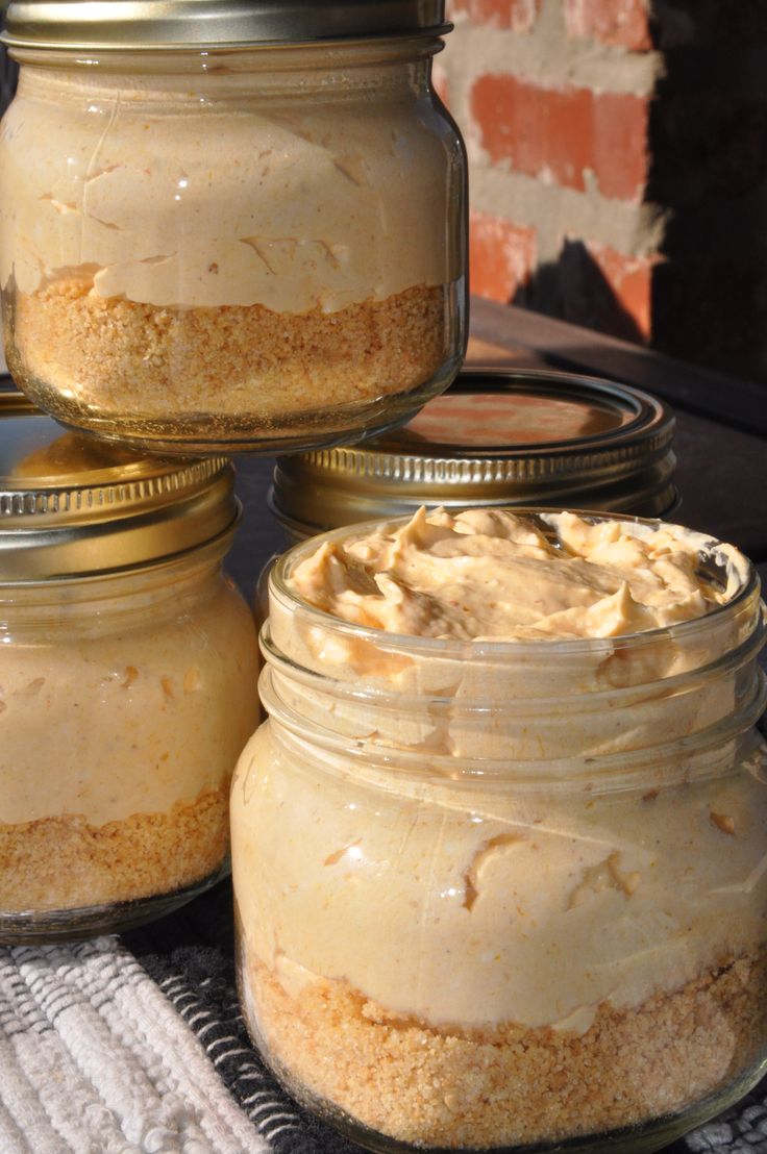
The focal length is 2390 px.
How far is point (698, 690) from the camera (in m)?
0.343
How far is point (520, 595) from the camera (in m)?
0.355
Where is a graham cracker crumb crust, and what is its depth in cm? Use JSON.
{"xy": [225, 351], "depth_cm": 38.1}
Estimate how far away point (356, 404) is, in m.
0.393
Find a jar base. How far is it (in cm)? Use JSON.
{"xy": [240, 427], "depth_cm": 38.9}
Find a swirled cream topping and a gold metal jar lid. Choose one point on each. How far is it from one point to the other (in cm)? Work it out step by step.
Swirled cream topping: pixel (511, 578), depth ≈ 35.9 cm
Gold metal jar lid: pixel (494, 456), depth ≈ 41.5 cm
Difference in the image plane ≈ 2.1 cm
Depth difference = 41.5 - 35.9 = 5.6 cm
Straight-line distance = √(difference in the image plane² + depth difference²) = √(2.1² + 5.6²) = 6.0 cm
